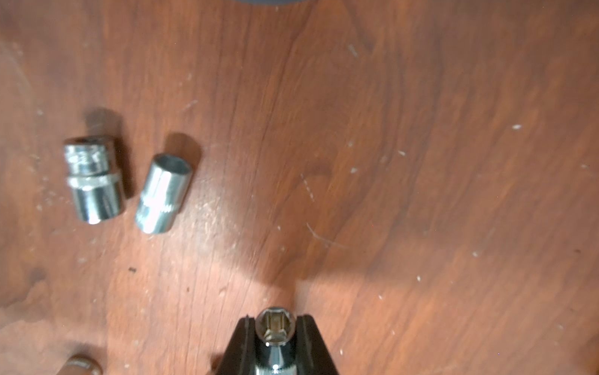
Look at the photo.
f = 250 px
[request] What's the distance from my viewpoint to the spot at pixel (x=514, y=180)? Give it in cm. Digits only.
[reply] 10.1
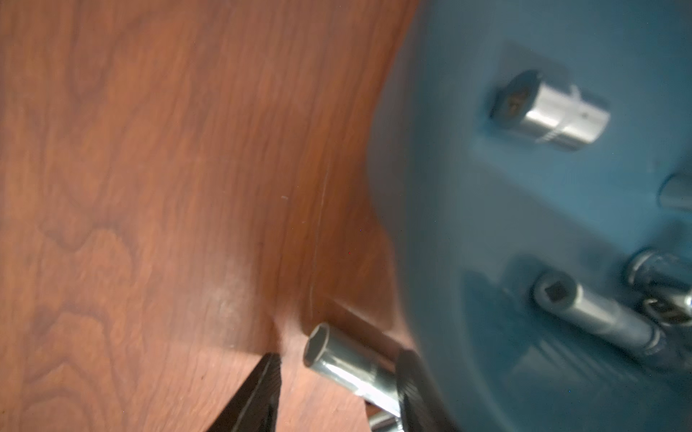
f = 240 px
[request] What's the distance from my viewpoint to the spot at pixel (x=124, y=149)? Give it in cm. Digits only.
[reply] 7.9
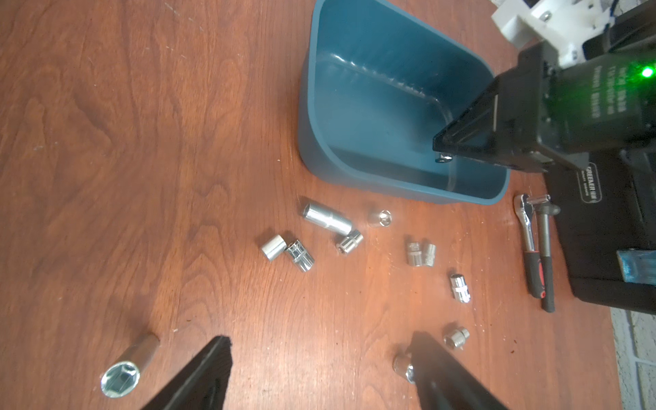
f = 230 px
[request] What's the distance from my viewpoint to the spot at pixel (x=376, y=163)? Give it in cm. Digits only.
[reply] 26.8
